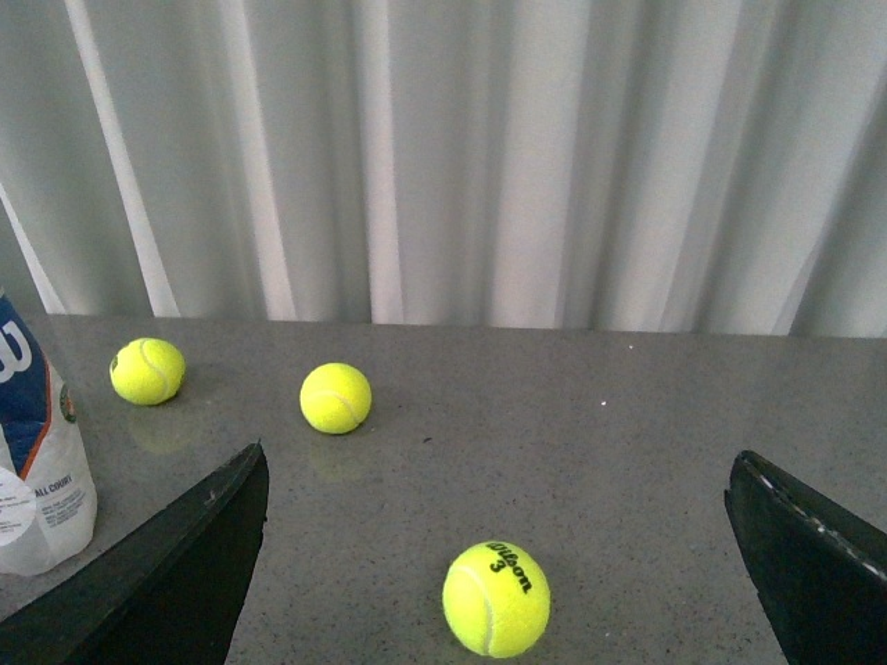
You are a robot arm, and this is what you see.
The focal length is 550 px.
### The tennis ball at pixel (496, 596): offset from the fingertips, in the hand frame in centimetres? Just the number. Count right and down and forward as positive.
(2.2, 21.8, 12.5)

